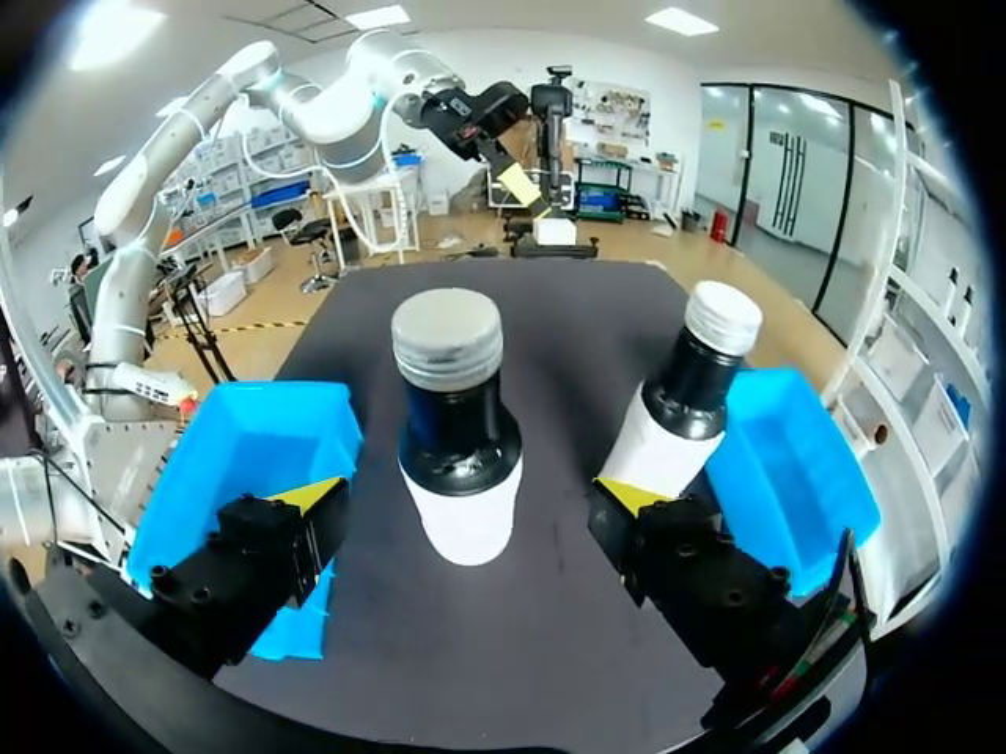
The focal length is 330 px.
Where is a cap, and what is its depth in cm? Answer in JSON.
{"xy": [445, 329], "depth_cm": 10.7}
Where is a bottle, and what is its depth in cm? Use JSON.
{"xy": [676, 417], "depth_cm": 15.4}
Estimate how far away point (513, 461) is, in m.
0.146
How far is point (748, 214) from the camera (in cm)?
277.1
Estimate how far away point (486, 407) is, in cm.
12.3
